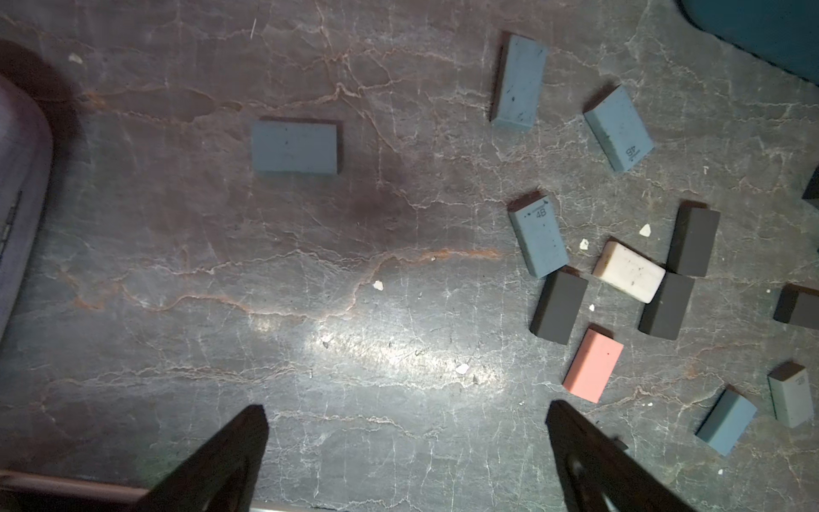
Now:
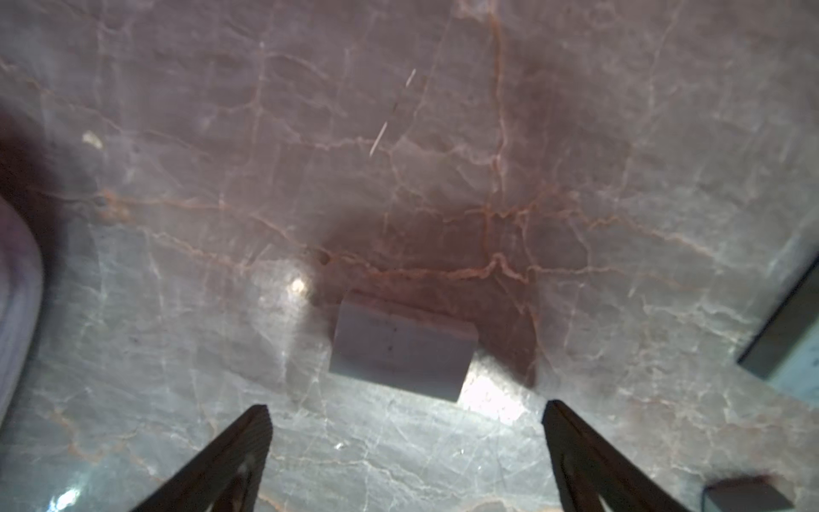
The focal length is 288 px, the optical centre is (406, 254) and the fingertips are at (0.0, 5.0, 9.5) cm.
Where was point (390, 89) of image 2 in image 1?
[254, 1]
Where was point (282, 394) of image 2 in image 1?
[230, 210]
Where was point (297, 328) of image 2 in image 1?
[230, 158]
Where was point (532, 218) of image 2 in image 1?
[351, 58]
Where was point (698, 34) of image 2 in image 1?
out of view
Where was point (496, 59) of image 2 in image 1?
out of view
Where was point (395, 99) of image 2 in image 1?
[257, 5]
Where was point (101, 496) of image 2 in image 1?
[106, 340]
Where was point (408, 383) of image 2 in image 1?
[308, 179]
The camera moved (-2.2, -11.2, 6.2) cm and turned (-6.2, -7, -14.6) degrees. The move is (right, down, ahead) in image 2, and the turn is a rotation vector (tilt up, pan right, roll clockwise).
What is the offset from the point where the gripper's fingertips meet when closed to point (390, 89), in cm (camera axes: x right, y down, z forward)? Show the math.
Same point in image 1: (254, 1)
Lens distortion: small, but non-square pixels can throw off triangulation
Depth by eye ≈ 8.2 cm
Right of the camera ≈ -0.4 cm
Down from the camera ≈ -4.4 cm
From the fingertips = (right, down, depth) - fingertips = (-0.4, -4.4, 8.2) - (0.0, 5.0, 9.5) = (-0.4, -9.4, -1.3) cm
Between the fingers? no
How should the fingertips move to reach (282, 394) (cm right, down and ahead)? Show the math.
Same point in image 1: (230, 210)
Lens distortion: small
Corrected for the turn = (230, 210) rotated by (6.2, 7, 14.6) degrees = (290, 144)
Shift in y = 144 - 394 = -250 px
Pixels from centre = 144 - 254 = -110 px
Depth = (focal length × move down - pixels from centre × move ahead) / shift = (288 × (-11.2) - (-110) × 6.2) / (-250) = (-3225.6 - (-682)) / (-250) = -2543.6 / (-250) = 10.2 cm
Right of the camera ≈ -4.4 cm
Down from the camera ≈ 4.6 cm
From the fingertips = (right, down, depth) - fingertips = (-4.4, 4.6, 10.2) - (0.0, 5.0, 9.5) = (-4.4, -0.4, 0.7) cm
Between the fingers? maybe
